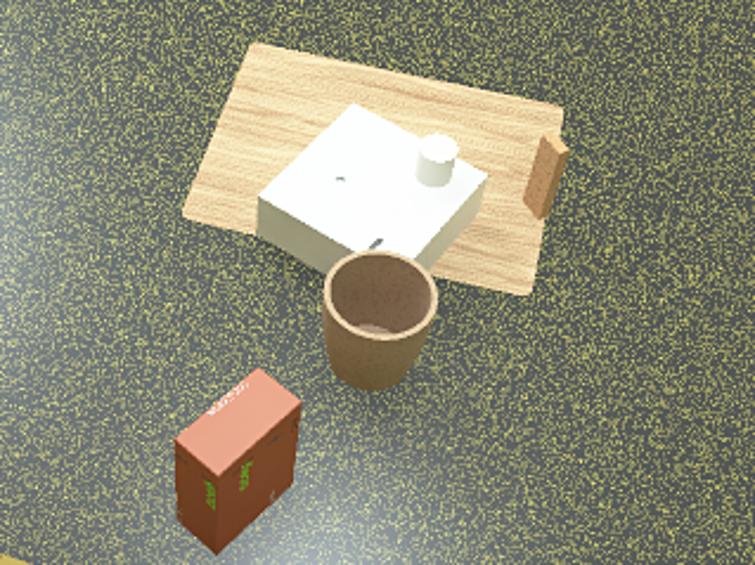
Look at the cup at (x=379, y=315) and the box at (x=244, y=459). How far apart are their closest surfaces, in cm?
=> 9.2
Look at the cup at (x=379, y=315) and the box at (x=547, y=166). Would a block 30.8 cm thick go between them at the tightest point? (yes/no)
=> no
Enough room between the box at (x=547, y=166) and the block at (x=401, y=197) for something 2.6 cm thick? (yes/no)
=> yes
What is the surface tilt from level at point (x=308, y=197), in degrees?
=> 0
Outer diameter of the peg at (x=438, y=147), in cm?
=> 3.4
